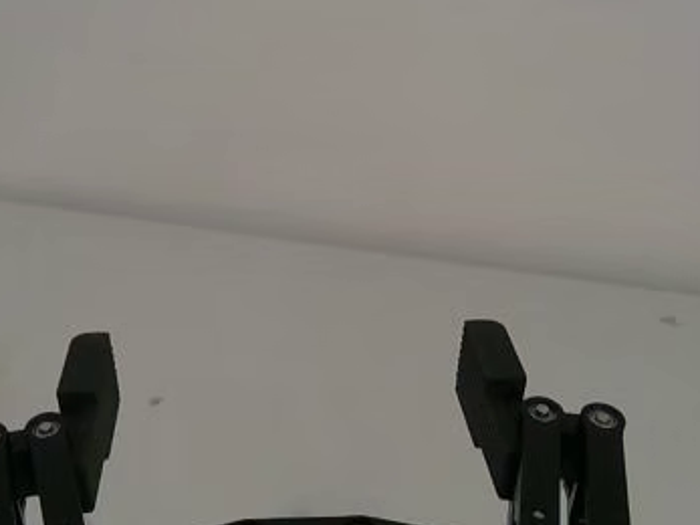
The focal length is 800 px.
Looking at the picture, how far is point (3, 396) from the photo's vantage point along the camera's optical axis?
330mm

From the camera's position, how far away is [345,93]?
42.4 cm

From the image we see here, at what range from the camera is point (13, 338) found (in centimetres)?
36.3

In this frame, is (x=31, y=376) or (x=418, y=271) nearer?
(x=31, y=376)

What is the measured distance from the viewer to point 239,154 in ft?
1.49

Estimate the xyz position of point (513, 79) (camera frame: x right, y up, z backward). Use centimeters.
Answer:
(8.1, 9.2, -41.0)

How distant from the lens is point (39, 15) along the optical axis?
42.6cm

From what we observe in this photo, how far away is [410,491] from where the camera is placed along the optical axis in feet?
1.04

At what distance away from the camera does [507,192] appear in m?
0.45

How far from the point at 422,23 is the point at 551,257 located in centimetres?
15.7

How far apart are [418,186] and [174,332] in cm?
16.1

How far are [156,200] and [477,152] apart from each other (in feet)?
0.64

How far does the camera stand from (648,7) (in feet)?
1.25

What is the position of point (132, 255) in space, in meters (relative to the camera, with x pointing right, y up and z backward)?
(-0.122, 0.004, -0.433)

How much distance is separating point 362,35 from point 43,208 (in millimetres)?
219

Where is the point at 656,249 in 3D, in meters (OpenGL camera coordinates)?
(0.168, 0.007, -0.458)

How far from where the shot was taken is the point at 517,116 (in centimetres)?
42.1

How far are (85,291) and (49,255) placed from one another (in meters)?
0.04

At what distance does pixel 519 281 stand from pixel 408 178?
8.3cm

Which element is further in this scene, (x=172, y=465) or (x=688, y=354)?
(x=688, y=354)

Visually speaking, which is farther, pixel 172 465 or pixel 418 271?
pixel 418 271
